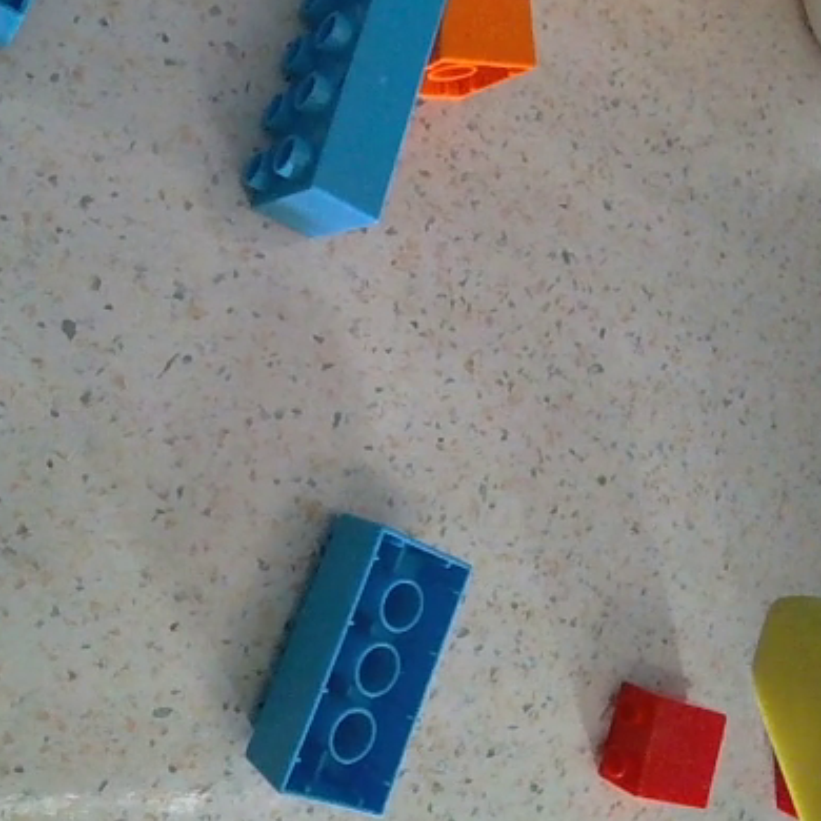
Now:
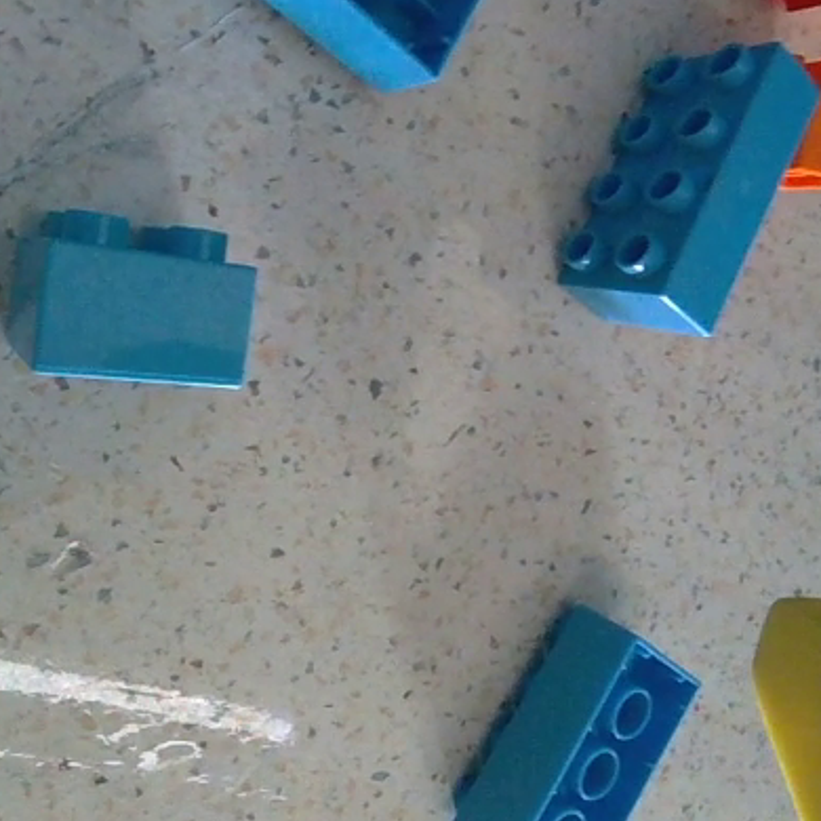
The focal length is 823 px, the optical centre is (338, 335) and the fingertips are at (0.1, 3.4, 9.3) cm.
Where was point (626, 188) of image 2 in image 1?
[284, 104]
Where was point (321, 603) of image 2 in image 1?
[52, 544]
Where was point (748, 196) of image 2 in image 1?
[388, 87]
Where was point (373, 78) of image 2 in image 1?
out of view
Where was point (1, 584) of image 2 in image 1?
out of view
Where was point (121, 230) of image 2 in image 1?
out of view
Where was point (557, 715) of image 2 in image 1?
[325, 618]
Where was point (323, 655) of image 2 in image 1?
[67, 597]
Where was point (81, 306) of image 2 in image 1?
out of view
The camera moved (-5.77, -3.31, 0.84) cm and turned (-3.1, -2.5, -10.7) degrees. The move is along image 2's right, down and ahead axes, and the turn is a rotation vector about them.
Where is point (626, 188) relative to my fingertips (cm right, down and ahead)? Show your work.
Same point in image 1: (284, 104)
Lens distortion: small
Corrected for the turn = (284, 104) rotated by (3.1, 2.5, 10.7) degrees = (368, 53)
Disparity in x = 368 - 626 = -258 px
Pixels from centre = 368 - 338 = 30 px
Depth = (focal length × move right - pixels from centre × move ahead) / disparity = (823 × (-5.77) - 30 × 0.84) / (-258) = (-4748.71 - 25.2) / (-258) = -4773.91 / (-258) = 18.5 cm
Right of the camera = (x - centre x) × depth / focal length = (626 - 338) × 18.5 / 823 = 6.5 cm
Down from the camera = (y - centre y) × depth / focal length = (188 - 335) × 18.5 / 823 = -3.3 cm
Offset = (right, down, depth) - fingertips = (6.5, -3.3, 18.5) - (0.1, 3.4, 9.3) = (6.4, -6.7, 9.2) cm
Between the fingers? no
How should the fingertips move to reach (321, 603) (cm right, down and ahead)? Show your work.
Same point in image 1: (52, 544)
Lens distortion: small
Corrected for the turn = (52, 544) rotated by (3.1, 2.5, 10.7) degrees = (66, 443)
Disparity in x = 66 - 321 = -255 px
Pixels from centre = 66 - 338 = -272 px
Depth = (focal length × move right - pixels from centre × move ahead) / disparity = (823 × (-5.77) - (-272) × 0.84) / (-255) = (-4748.71 - (-228.48)) / (-255) = -4520.23 / (-255) = 17.7 cm
Right of the camera = (x - centre x) × depth / focal length = (321 - 338) × 17.7 / 823 = -0.4 cm
Down from the camera = (y - centre y) × depth / focal length = (603 - 335) × 17.7 / 823 = 5.8 cm
Offset = (right, down, depth) - fingertips = (-0.4, 5.8, 17.7) - (0.1, 3.4, 9.3) = (-0.5, 2.4, 8.4) cm
Between the fingers? no
